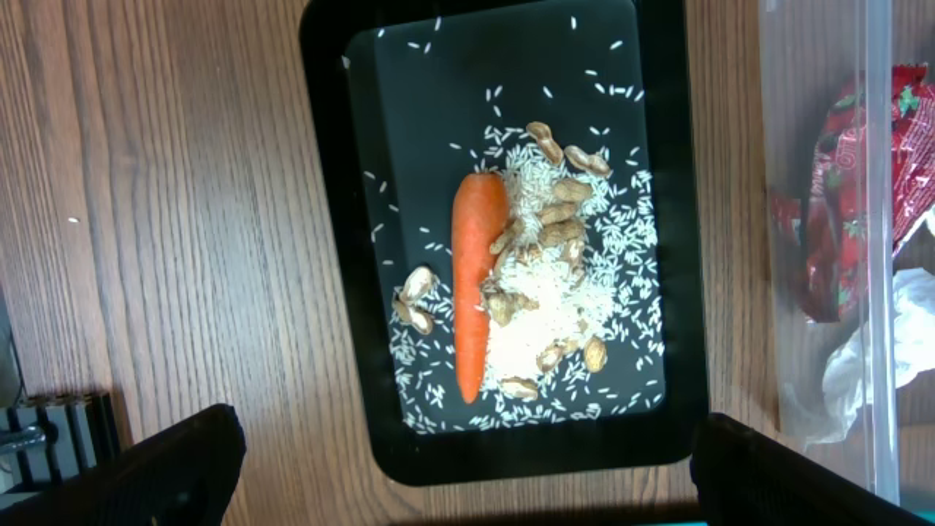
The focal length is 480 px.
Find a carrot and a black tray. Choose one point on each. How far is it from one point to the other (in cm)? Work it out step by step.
Carrot: pixel (482, 203), depth ~ 25.5 cm
Black tray: pixel (640, 439), depth ~ 29.5 cm
Offset in the image plane ~ 17.3 cm
Depth offset = 29.5 - 25.5 = 4.0 cm
Straight-line distance = sqrt(offset in the image plane**2 + depth offset**2) = sqrt(17.3**2 + 4.0**2) = 17.8 cm
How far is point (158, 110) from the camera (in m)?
0.284
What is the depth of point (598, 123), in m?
0.269
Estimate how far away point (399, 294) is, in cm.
29.0
